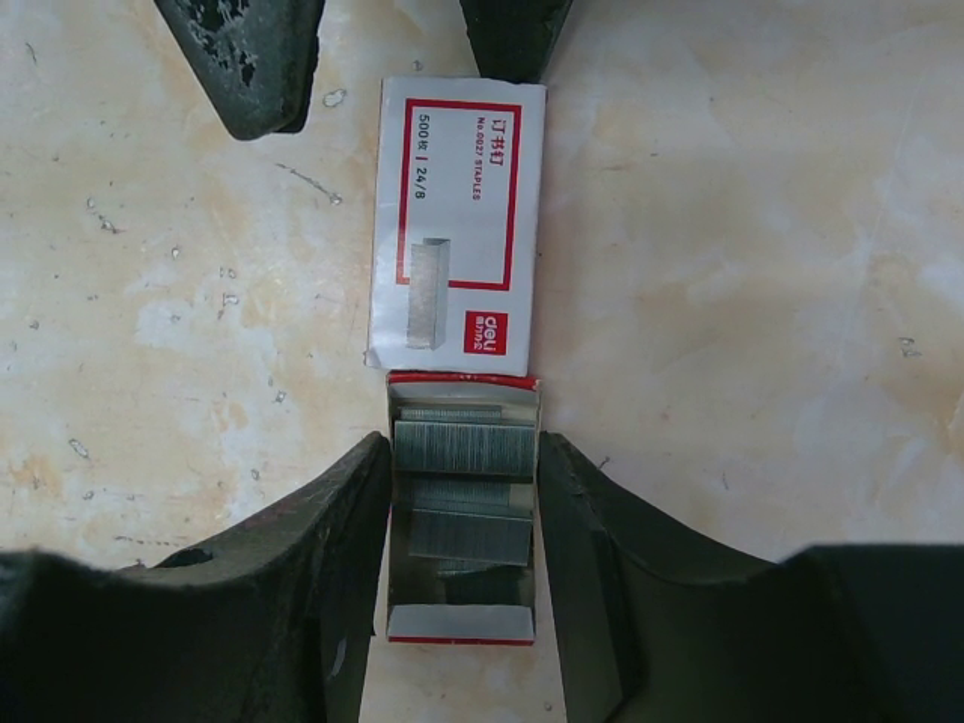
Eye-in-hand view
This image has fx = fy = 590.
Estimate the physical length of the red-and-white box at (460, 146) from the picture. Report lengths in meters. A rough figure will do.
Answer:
approximately 0.07 m
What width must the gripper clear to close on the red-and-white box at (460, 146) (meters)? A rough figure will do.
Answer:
approximately 0.04 m
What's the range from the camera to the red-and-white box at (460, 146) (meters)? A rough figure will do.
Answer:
approximately 0.14 m
